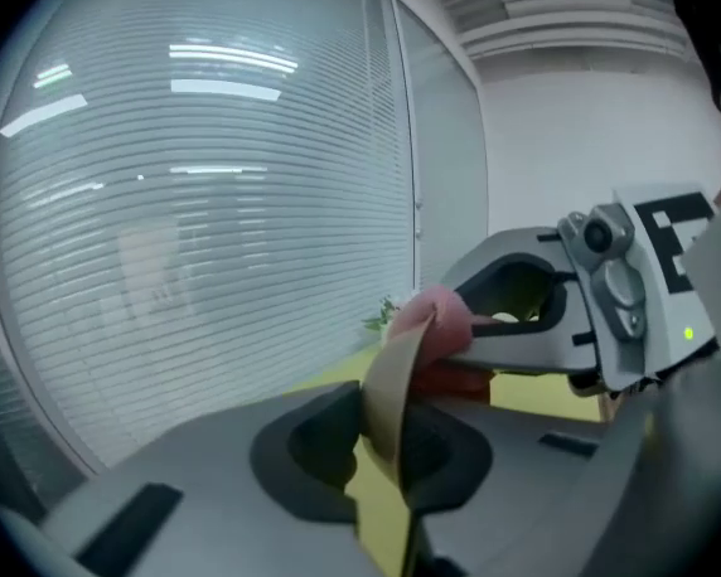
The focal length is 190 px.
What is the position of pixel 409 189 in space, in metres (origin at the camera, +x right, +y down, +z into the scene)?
(0.164, -0.338, 0.593)

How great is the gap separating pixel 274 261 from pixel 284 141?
25.6cm

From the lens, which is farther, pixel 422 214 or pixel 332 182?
pixel 422 214

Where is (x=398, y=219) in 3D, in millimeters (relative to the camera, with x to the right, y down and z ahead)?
(125, -226, 596)

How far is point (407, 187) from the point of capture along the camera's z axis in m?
0.589

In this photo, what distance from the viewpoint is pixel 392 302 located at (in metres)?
0.511

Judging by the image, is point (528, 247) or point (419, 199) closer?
point (528, 247)

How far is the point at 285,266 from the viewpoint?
391 mm

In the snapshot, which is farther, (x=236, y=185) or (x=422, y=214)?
(x=422, y=214)

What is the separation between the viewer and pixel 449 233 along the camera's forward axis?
31.91 inches

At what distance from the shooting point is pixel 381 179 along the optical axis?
1.690 feet

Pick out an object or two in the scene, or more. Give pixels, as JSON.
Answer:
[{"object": "bowl", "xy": [393, 372]}]

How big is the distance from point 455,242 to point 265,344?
903mm

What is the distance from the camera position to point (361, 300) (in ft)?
1.810

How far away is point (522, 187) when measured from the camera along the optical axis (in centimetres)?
100.8

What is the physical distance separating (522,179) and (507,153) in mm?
234

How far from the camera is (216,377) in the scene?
0.323 meters

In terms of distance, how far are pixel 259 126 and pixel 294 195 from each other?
0.163 metres
